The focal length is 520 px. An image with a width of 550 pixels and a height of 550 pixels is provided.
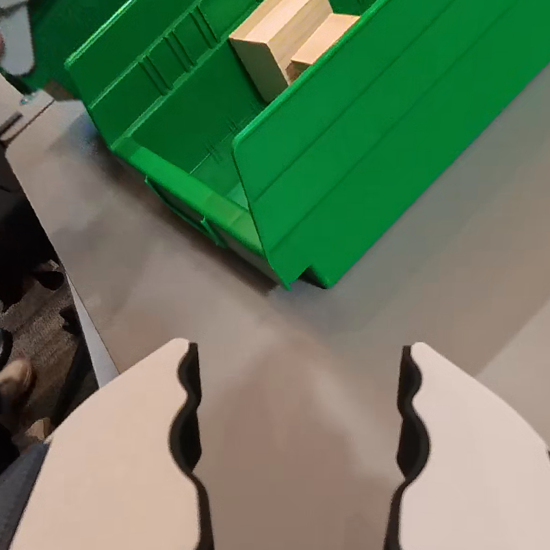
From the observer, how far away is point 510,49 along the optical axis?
0.275 metres

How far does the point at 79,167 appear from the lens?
1.744 ft

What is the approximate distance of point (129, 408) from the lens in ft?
0.326

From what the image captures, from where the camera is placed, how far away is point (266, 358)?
0.270 meters

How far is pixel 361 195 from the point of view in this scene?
257 mm

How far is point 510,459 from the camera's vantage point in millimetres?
84

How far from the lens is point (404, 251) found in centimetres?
27.1

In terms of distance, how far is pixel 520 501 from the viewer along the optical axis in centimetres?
7.5
